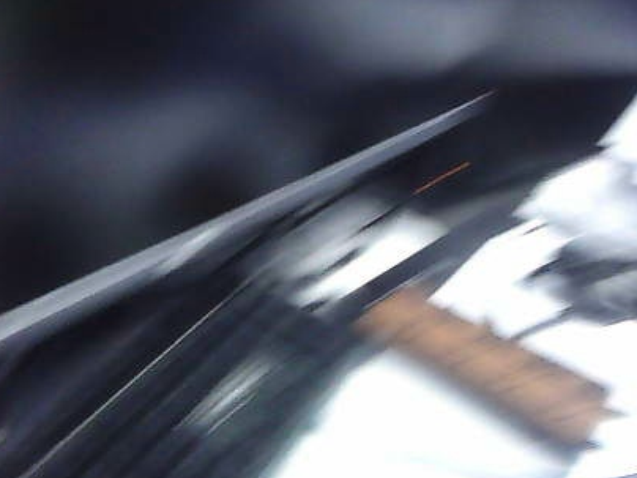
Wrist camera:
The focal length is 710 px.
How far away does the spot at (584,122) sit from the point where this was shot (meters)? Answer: That's 0.84 meters.
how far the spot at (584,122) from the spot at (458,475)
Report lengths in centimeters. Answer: Looks like 51 centimeters.
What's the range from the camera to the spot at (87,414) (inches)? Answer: 18 inches or so.
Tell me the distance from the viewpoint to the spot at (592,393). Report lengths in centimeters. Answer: 51 centimeters or so.
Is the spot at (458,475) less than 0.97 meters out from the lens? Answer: Yep
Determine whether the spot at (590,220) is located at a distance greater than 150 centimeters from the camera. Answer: Nope
